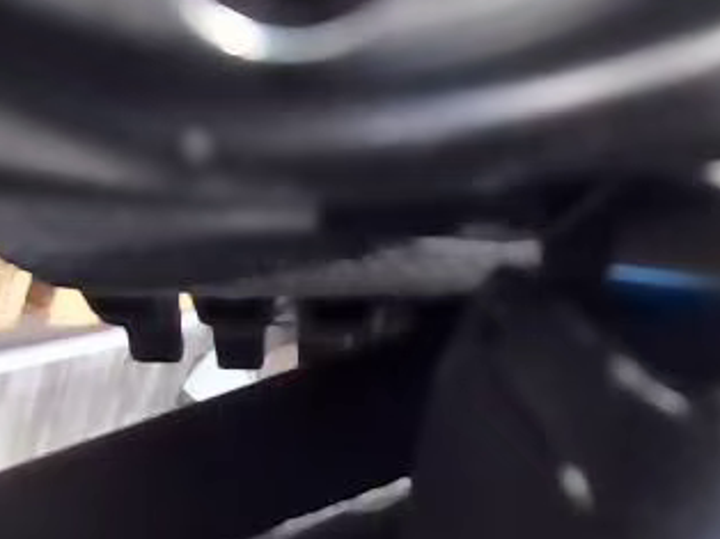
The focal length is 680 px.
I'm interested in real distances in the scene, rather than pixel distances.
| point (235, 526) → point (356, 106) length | 6 cm |
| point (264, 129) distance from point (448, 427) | 3 cm |
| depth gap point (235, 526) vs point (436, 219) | 3 cm |
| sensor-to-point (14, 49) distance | 5 cm |
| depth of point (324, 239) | 6 cm |
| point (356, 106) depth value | 5 cm |
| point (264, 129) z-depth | 5 cm |
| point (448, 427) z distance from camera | 6 cm |
